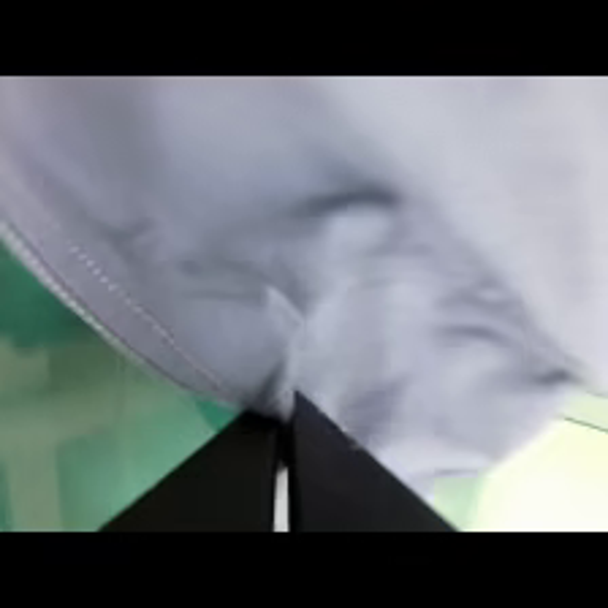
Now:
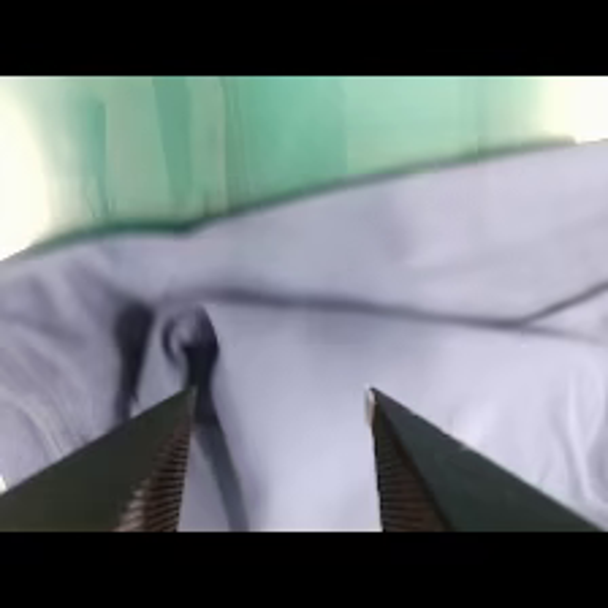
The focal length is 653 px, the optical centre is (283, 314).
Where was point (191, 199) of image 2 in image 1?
out of view
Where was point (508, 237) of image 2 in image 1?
out of view
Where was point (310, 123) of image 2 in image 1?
out of view
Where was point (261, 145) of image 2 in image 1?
out of view
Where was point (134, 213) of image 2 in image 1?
out of view
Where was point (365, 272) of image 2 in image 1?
out of view
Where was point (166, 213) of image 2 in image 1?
out of view
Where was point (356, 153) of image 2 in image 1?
out of view
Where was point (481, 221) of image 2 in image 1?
out of view
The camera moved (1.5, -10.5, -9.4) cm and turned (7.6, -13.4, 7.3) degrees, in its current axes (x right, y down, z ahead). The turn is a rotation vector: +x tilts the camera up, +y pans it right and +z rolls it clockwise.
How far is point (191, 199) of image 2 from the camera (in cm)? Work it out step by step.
In image 1: out of view, so can't triangulate
Depth ≈ 26.9 cm
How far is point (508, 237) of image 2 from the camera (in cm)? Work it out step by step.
In image 1: out of view, so can't triangulate
Depth ≈ 31.4 cm
